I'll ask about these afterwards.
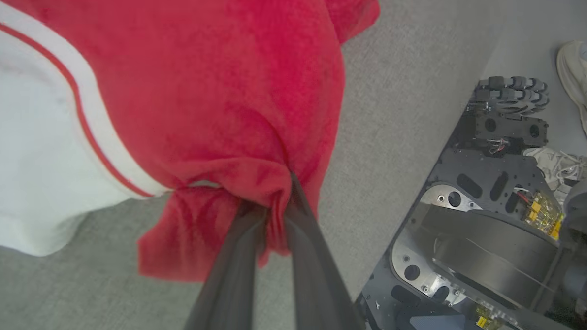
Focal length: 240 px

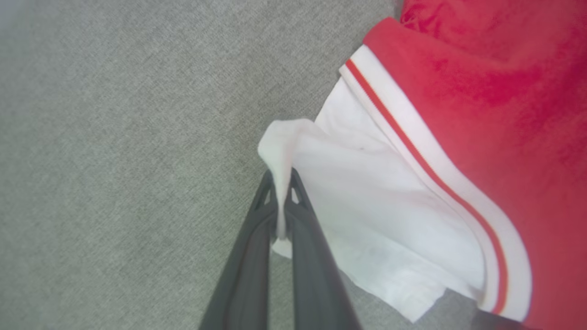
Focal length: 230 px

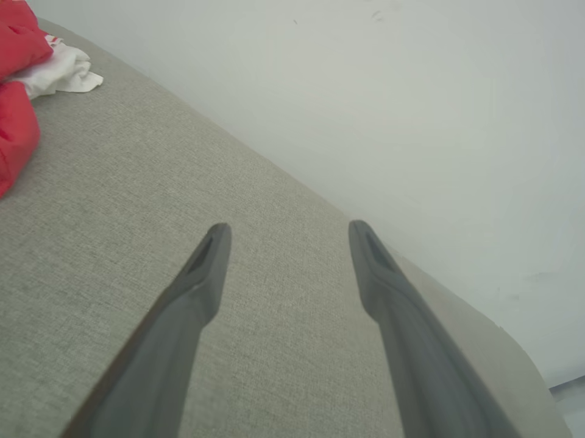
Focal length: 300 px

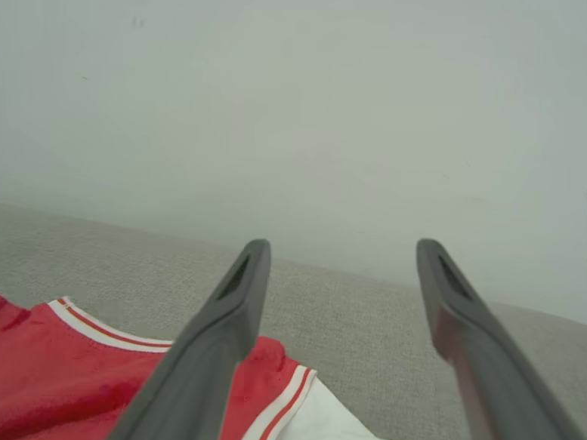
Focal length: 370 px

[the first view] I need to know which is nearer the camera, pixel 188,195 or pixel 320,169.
pixel 188,195
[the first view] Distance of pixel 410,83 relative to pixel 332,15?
roughly 79mm
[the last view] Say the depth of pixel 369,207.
roughly 575mm
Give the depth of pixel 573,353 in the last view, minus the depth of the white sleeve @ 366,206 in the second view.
222mm
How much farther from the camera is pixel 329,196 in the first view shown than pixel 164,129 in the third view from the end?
26mm
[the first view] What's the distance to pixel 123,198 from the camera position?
roughly 120mm
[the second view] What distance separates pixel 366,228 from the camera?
roughly 116mm
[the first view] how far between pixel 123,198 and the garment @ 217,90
roughly 74mm
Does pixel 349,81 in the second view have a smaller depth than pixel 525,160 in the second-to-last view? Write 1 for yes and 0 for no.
1
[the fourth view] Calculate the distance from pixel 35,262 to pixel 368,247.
roughly 437mm
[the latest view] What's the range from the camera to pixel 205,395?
roughly 72mm
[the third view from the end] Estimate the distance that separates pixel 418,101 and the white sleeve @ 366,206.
roughly 61mm
